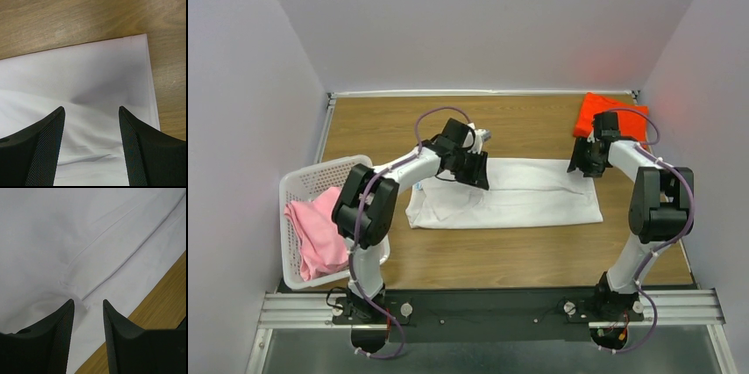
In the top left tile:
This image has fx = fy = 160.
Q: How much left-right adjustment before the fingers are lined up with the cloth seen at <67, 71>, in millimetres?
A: Left: 23 mm
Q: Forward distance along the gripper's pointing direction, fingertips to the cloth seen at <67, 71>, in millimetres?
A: 37 mm
